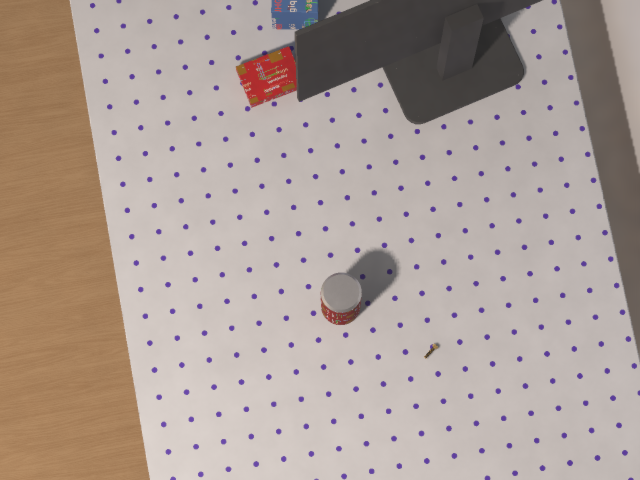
In this picture, how far from the camera is the can at (341, 298)? Roughly is fine.
11 feet
In this picture, how far from the camera is the monitor at (414, 52)? Roughly is fine.
11 feet
In this picture, how far from the camera is the box at (268, 76)? Roughly is fine.
12 feet
In this picture, how far from the camera is the surface at (338, 289)? Roughly is fine.
11 feet
In this picture, how far from the camera is the surface at (449, 111)? Roughly is fine.
12 feet
In this picture, how far from the camera is the surface at (286, 23)? Roughly is fine.
12 feet
